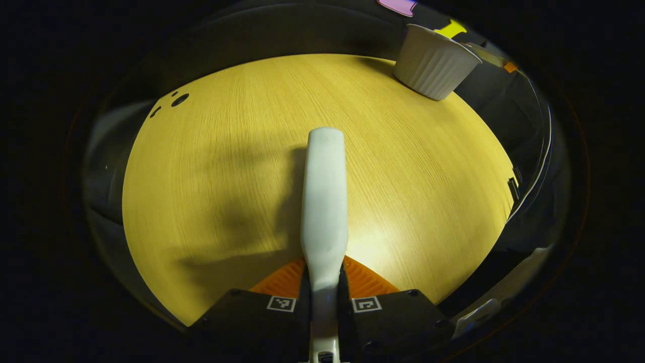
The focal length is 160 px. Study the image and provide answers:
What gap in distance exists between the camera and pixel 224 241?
0.470 feet

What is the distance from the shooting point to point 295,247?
15.3 centimetres

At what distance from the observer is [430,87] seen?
25.2 centimetres

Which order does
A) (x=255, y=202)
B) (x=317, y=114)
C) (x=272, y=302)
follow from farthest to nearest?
1. (x=317, y=114)
2. (x=255, y=202)
3. (x=272, y=302)

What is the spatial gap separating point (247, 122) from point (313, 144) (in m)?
0.13

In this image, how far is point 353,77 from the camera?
265 millimetres

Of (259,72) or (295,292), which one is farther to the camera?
(259,72)

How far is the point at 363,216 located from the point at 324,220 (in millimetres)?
82

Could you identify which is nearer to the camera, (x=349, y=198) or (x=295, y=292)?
(x=295, y=292)

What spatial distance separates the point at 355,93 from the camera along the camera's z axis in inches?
9.54

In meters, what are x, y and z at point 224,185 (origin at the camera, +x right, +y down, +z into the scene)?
(-0.113, 0.000, 0.163)

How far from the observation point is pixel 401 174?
19.8 centimetres

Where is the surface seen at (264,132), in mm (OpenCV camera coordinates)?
(-76, -78, 191)

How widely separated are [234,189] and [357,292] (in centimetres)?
16.5

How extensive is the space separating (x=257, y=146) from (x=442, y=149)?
1.001ft

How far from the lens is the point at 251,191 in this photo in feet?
0.54

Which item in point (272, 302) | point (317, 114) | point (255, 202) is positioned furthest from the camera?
point (317, 114)

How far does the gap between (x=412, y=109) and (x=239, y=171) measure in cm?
33.3

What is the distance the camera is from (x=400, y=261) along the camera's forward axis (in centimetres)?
16.0

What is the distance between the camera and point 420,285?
0.15 meters

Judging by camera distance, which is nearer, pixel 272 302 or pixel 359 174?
pixel 272 302

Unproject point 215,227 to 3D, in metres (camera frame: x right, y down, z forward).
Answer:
(-0.120, 0.053, 0.146)

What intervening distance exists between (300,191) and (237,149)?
0.10 m
